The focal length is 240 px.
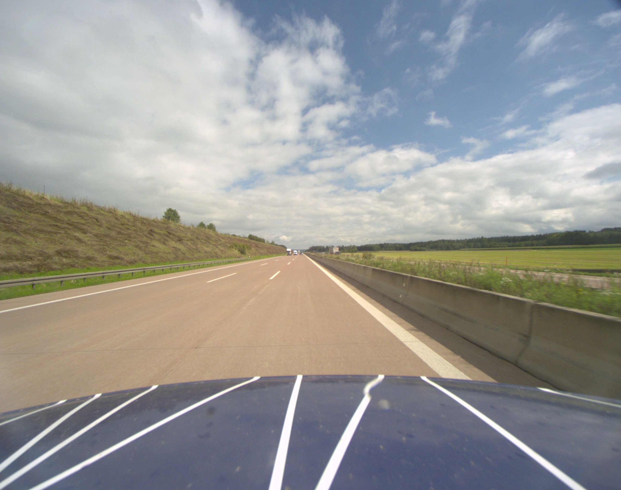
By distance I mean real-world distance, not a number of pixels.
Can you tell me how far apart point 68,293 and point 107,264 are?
10.8 metres

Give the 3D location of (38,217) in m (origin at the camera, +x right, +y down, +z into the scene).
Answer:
(-24.71, -2.46, 20.92)

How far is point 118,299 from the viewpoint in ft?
30.9

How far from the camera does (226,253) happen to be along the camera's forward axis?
56.3 metres

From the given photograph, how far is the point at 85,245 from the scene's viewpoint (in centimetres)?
2153

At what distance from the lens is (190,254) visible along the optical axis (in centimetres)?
3862

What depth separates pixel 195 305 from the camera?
7803 mm

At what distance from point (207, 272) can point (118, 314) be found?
52.8ft

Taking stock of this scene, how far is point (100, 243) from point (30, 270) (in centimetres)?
936

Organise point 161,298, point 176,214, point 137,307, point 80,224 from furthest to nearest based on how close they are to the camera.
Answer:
point 176,214 > point 80,224 > point 161,298 > point 137,307

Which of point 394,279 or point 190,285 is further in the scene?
point 190,285

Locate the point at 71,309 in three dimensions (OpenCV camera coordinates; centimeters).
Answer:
(-814, 218, 775)

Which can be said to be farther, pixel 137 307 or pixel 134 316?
pixel 137 307

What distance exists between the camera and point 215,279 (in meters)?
15.8

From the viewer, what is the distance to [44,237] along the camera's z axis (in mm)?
18737

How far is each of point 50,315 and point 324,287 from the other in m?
9.43

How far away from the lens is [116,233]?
28096 mm

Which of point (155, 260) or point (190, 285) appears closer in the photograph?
point (190, 285)

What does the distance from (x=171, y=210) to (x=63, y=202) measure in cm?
3537

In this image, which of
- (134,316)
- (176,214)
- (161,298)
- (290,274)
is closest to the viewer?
(134,316)

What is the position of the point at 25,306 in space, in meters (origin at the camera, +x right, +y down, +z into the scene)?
(-10.77, 2.31, 8.52)

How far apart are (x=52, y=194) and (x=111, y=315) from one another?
3135cm

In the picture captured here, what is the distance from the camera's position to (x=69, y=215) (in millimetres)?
24956
